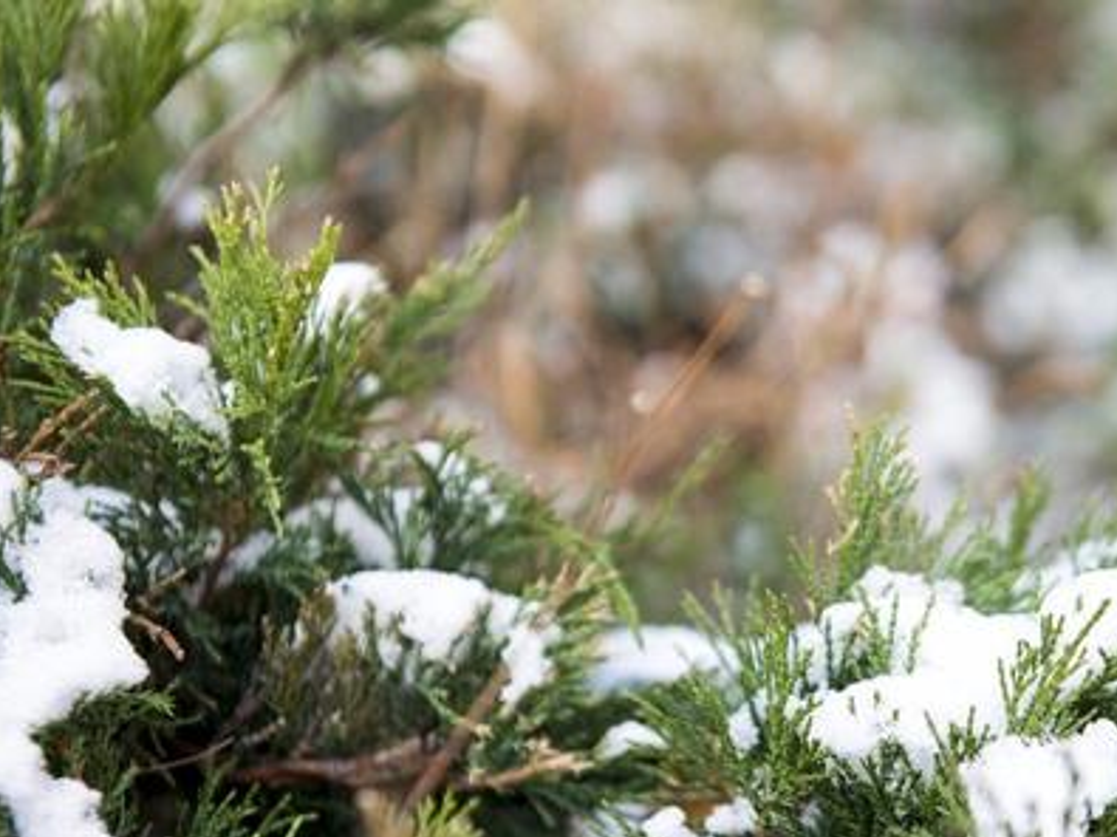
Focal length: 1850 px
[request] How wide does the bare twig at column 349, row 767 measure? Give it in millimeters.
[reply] 8 millimetres.
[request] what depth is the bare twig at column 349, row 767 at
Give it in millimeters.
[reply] 486 millimetres.
